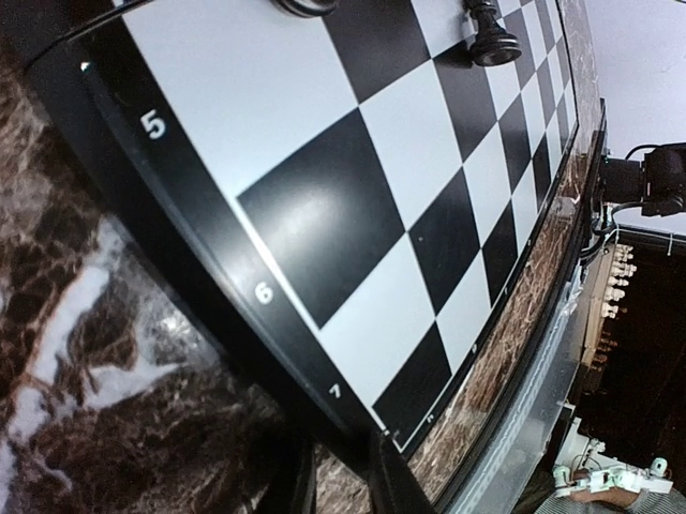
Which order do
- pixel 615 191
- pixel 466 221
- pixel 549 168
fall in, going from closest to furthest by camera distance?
pixel 466 221 < pixel 549 168 < pixel 615 191

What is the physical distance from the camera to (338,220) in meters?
0.069

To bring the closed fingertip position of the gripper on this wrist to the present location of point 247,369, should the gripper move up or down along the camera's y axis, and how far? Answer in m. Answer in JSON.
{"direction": "up", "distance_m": 0.034}

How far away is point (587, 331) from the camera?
616 millimetres

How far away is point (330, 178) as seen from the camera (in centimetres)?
6.6

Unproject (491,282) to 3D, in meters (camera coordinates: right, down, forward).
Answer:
(0.058, 0.009, 0.128)

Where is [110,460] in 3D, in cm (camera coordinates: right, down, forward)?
(-4.6, 4.2, 5.8)

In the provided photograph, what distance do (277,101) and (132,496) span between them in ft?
0.284

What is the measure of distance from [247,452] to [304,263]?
54 mm

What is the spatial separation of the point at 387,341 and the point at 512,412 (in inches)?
9.80

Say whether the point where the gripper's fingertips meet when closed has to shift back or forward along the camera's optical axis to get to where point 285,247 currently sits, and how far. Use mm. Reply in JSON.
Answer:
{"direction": "back", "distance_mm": 31}

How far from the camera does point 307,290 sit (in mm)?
67

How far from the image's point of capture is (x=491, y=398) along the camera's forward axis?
21.7 cm

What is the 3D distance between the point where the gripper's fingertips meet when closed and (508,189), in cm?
10.8

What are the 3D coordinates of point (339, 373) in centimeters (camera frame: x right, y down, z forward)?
(0.1, 2.5, 7.7)

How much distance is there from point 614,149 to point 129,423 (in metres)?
0.809

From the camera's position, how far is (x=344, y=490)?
0.118 meters

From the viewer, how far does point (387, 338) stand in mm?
87

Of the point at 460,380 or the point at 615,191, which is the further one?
the point at 615,191

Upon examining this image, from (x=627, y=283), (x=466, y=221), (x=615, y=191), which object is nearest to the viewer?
(x=466, y=221)

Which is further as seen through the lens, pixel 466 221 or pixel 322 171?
pixel 466 221

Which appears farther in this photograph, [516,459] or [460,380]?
[516,459]

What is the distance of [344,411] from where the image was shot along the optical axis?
8.1cm

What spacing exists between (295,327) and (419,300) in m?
0.040

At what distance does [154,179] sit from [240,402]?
0.184 ft

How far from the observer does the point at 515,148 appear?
127 millimetres

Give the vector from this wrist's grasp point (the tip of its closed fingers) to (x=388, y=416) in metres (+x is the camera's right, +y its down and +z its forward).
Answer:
(0.013, -0.010, 0.002)
